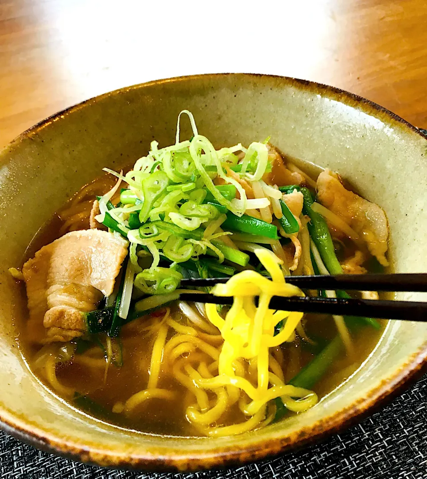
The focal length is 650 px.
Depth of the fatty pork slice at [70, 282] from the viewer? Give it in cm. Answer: 27.9 centimetres
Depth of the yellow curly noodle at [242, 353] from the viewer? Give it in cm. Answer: 23.3 centimetres
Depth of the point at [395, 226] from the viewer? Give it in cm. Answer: 28.5 centimetres
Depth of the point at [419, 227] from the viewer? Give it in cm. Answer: 26.7 centimetres
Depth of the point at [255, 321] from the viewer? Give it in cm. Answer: 22.2 centimetres
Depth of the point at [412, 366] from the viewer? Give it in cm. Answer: 21.2 centimetres
